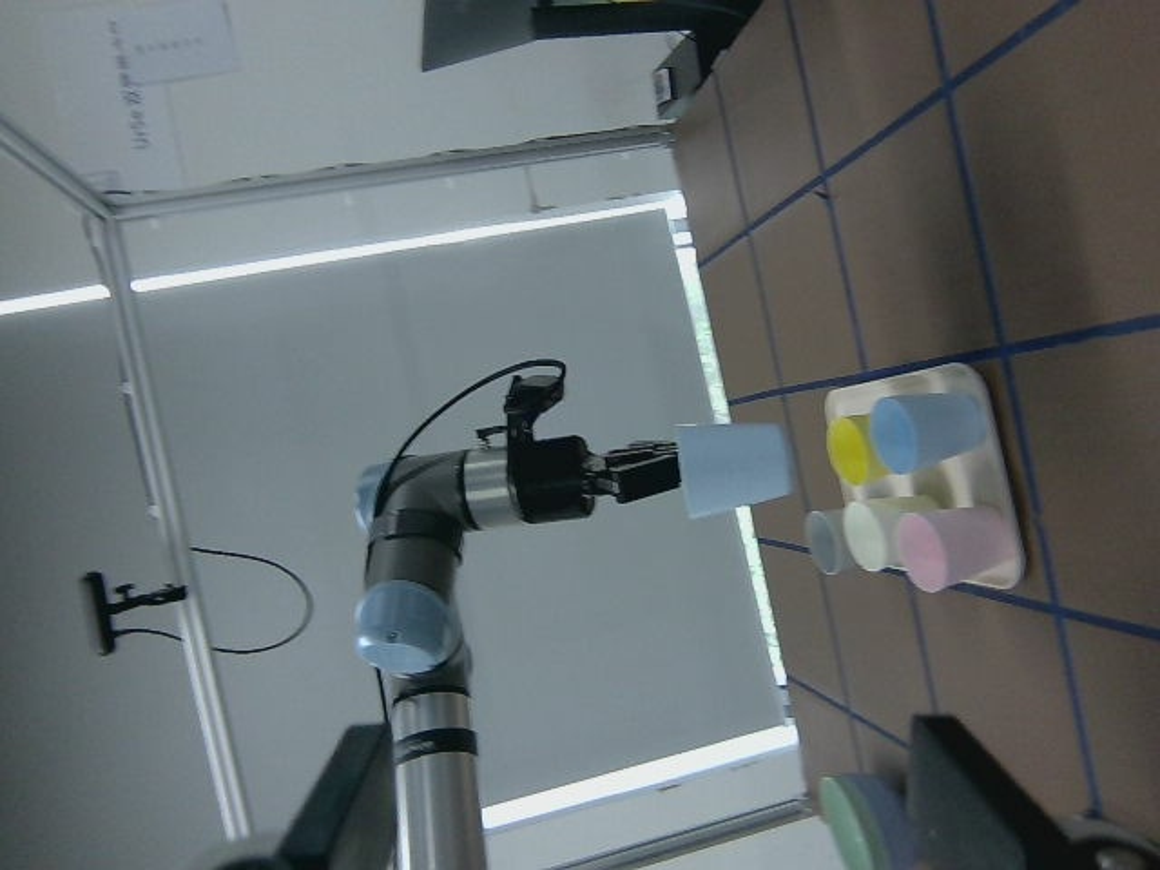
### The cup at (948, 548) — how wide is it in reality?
About 6.5 centimeters across.

